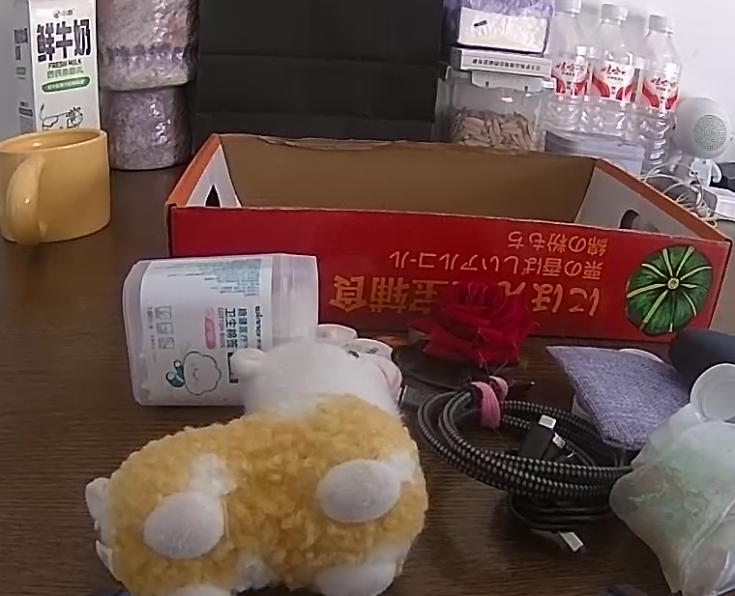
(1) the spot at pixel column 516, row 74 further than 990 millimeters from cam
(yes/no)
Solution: No.
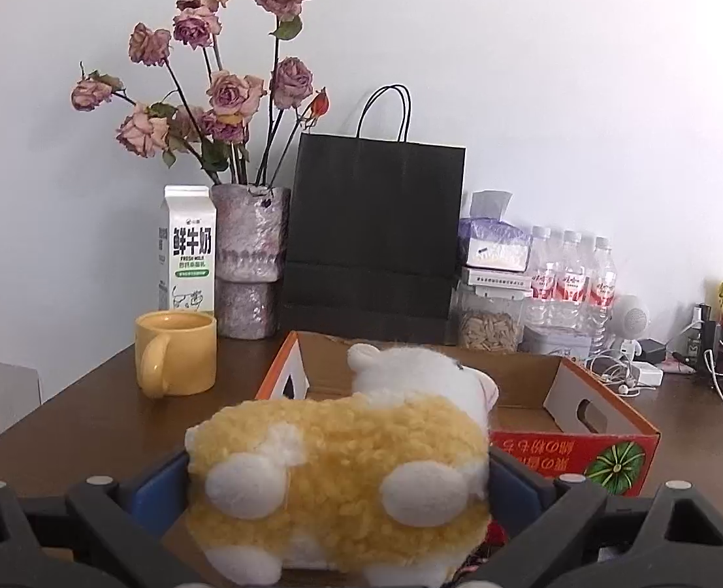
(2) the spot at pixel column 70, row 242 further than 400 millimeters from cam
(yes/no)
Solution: Yes.
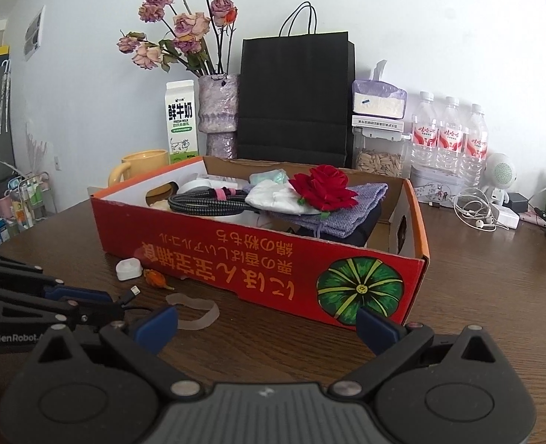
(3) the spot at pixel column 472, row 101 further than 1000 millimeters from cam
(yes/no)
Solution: No.
